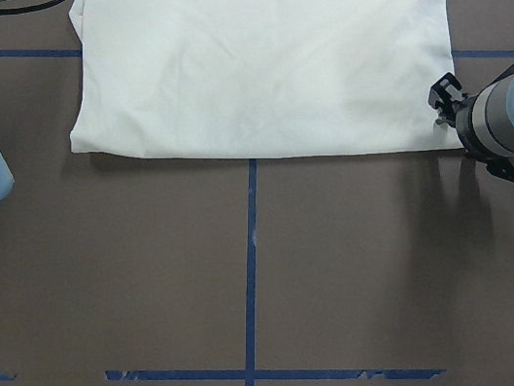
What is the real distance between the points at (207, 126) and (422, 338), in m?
0.356
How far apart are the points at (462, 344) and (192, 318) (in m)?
0.310
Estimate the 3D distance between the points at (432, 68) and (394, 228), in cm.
21.3
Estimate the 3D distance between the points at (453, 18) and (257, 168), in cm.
34.2
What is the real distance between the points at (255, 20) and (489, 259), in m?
0.422
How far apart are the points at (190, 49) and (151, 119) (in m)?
0.116
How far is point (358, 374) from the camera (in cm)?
76.1
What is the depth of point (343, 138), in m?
0.839
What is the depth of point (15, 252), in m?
0.802
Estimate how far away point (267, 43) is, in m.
0.893
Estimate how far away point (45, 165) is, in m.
0.847
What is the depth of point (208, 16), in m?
0.913
